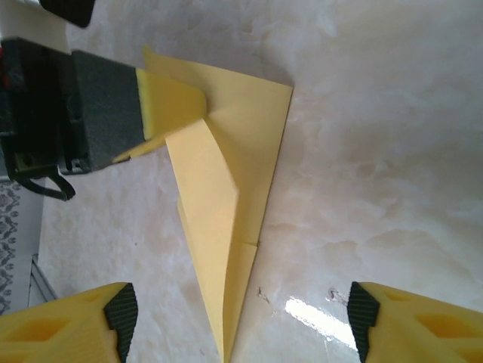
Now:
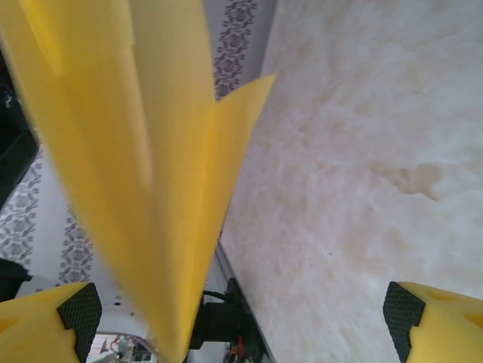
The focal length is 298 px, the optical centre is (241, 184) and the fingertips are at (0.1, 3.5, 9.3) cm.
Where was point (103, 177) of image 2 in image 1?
out of view
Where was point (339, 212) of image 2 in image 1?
[137, 202]
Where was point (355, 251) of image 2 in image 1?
[154, 235]
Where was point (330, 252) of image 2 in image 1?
[136, 242]
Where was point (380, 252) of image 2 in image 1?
[171, 230]
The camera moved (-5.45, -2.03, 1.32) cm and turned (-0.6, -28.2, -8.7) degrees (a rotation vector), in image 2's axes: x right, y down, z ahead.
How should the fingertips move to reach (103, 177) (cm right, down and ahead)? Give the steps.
Match in image 1: out of view, so can't triangulate
Depth by eye ≈ 9.2 cm
Right of the camera = (x - centre x) · depth / focal length = (103 - 241) · 9.2 / 298 = -4.3 cm
Down from the camera = (y - centre y) · depth / focal length = (177 - 184) · 9.2 / 298 = -0.2 cm
Offset = (right, down, depth) - fingertips = (-4.3, -0.2, 9.2) - (0.1, 3.5, 9.3) = (-4.4, -3.7, -0.1) cm
Between the fingers? no
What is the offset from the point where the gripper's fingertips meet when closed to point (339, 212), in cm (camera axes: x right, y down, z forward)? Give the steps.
Match in image 1: (137, 202)
Lens distortion: small
Corrected for the turn = (137, 202) rotated by (0.6, 28.2, 8.7) degrees = (286, 194)
Shift in x = 286 - 339 = -53 px
Pixels from centre = 286 - 241 = 45 px
Depth = (focal length · move right - pixels from centre · move ahead) / shift = (298 · (-5.45) - 45 · 1.32) / (-53) = (-1624.1 - 59.4) / (-53) = -1683.5 / (-53) = 31.8 cm
Right of the camera = (x - centre x) · depth / focal length = (339 - 241) · 31.8 / 298 = 10.5 cm
Down from the camera = (y - centre y) · depth / focal length = (212 - 184) · 31.8 / 298 = 3.0 cm
Offset = (right, down, depth) - fingertips = (10.5, 3.0, 31.8) - (0.1, 3.5, 9.3) = (10.4, -0.5, 22.5) cm
Between the fingers? no
